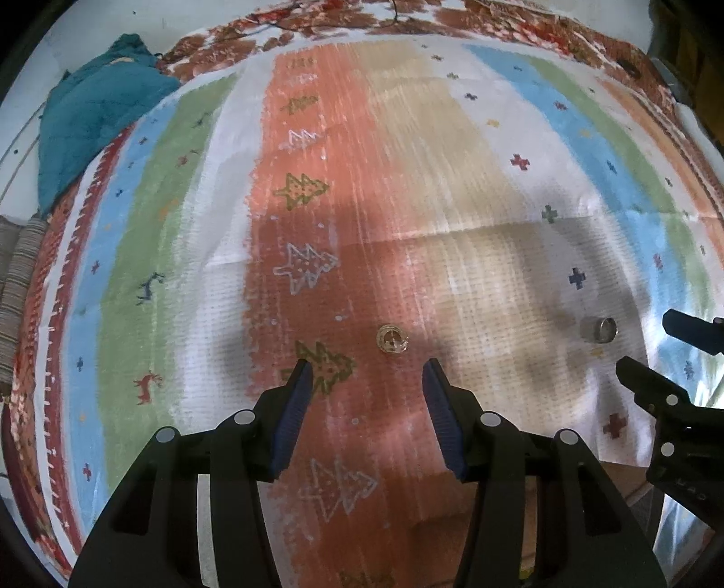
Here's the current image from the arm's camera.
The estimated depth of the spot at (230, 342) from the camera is 161 millimeters.
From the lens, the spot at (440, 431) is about 87 millimeters away.
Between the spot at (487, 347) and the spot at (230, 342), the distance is 159 millimeters.
